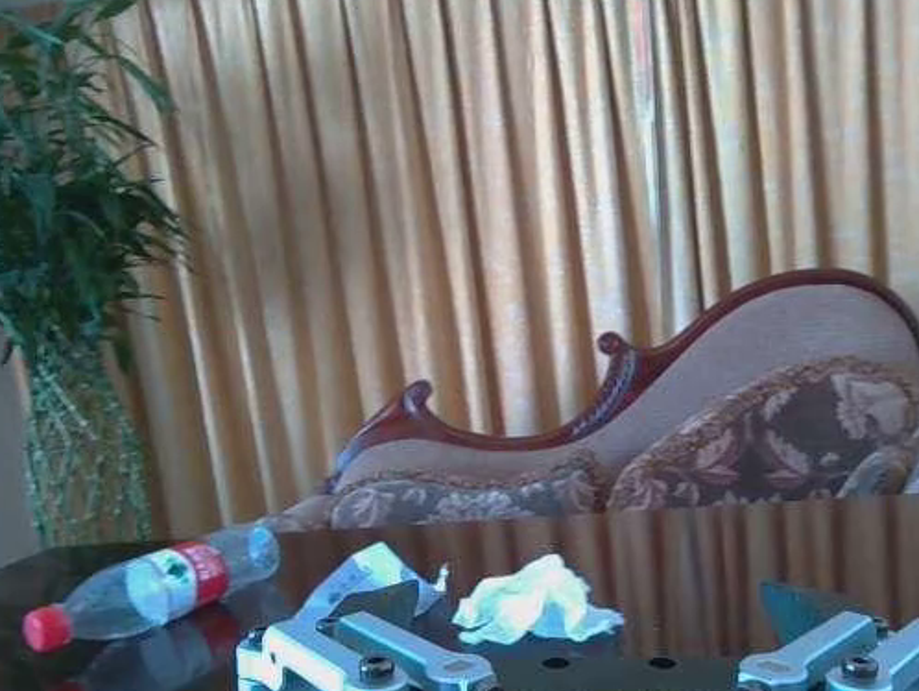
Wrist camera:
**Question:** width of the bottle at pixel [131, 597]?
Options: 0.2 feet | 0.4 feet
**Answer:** 0.2 feet

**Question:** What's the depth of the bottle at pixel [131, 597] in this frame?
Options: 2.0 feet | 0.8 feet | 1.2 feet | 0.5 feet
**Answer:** 2.0 feet

